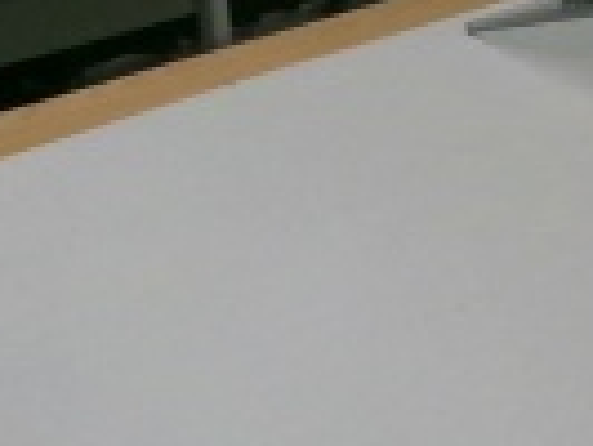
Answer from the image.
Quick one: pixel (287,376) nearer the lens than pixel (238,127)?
yes

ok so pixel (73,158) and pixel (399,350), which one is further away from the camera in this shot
pixel (73,158)

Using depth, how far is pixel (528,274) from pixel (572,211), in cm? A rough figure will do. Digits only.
5

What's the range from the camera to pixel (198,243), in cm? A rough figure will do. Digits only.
36

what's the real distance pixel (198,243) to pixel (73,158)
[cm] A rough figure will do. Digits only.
10

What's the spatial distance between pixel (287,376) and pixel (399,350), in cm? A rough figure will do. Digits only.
4

